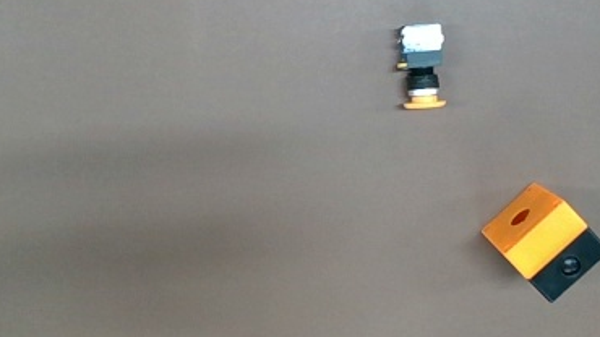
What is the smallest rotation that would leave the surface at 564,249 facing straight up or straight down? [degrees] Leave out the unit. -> 3
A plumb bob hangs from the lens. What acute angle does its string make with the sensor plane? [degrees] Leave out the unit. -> 78
